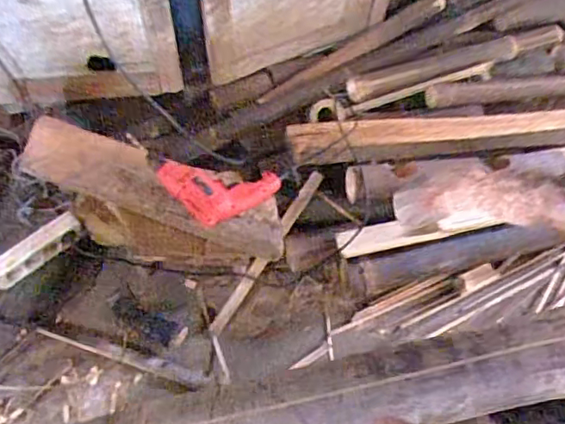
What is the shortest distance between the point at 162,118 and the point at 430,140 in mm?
623

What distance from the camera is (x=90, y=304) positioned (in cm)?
114.2

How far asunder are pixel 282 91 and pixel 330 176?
0.258 meters

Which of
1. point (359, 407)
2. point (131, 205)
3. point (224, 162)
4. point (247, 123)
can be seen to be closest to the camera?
point (359, 407)

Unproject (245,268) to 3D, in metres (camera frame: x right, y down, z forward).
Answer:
(-0.076, 0.115, 1.135)

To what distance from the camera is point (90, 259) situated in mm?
1128

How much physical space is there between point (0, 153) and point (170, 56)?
0.487m

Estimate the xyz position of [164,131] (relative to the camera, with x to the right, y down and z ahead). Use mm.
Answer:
(-284, -194, 1344)

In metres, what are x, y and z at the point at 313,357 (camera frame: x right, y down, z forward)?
(0.063, 0.298, 1.148)

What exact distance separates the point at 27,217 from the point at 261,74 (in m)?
0.629

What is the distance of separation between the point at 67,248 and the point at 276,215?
1.400ft

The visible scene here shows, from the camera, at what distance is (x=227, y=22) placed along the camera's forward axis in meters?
1.168

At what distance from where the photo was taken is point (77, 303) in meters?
1.139

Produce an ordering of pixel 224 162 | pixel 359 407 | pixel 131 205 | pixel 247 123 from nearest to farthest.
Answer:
pixel 359 407, pixel 131 205, pixel 224 162, pixel 247 123

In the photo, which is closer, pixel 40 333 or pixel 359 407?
pixel 359 407

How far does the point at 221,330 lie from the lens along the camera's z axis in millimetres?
1130

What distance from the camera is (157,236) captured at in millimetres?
1096

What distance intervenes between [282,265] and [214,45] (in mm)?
512

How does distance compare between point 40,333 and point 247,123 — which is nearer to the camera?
point 40,333

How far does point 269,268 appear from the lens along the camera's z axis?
1149mm

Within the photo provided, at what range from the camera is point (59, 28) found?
1120 mm

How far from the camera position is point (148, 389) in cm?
111.3

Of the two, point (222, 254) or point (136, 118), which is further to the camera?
point (136, 118)
